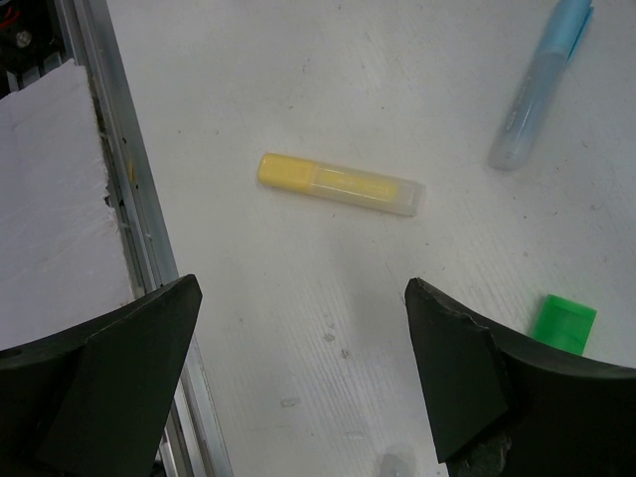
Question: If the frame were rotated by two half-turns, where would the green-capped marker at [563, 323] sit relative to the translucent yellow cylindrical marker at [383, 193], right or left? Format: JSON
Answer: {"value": "right"}

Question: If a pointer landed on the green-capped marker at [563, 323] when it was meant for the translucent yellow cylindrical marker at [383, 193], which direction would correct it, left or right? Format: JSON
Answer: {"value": "left"}

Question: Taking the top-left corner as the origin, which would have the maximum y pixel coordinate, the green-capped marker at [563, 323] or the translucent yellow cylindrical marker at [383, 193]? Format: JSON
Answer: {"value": "the green-capped marker"}

